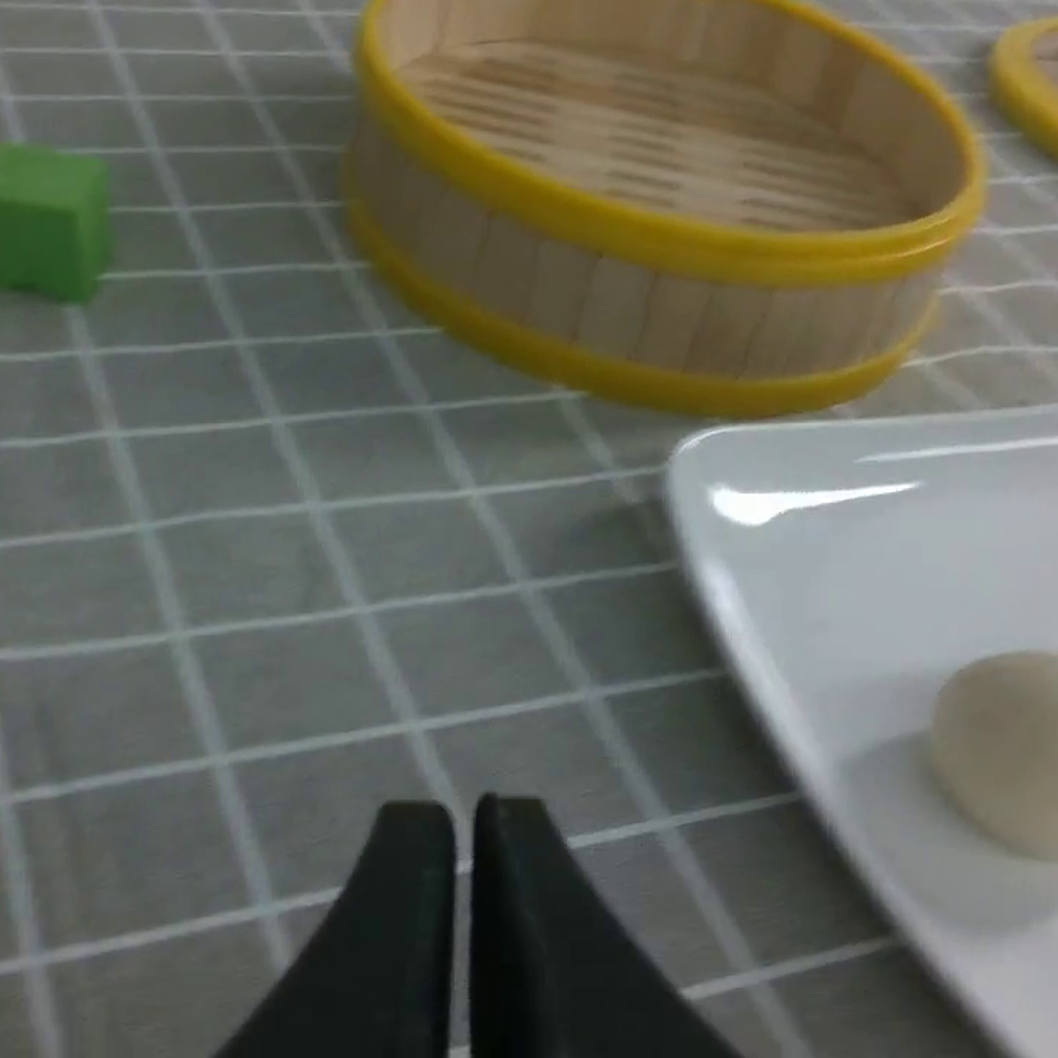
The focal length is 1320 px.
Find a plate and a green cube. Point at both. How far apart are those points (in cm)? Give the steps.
Plate: at (911, 545), depth ≈ 38.9 cm
Green cube: at (36, 188), depth ≈ 39.6 cm
Gap across the image ≈ 27.9 cm
Depth gap = 39.6 - 38.9 = 0.7 cm
Straight-line distance = √(gap across the image² + depth gap²) = √(27.9² + 0.7²) = 27.9 cm
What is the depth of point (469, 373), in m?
0.425
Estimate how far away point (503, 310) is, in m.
0.419
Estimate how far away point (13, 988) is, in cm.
25.5
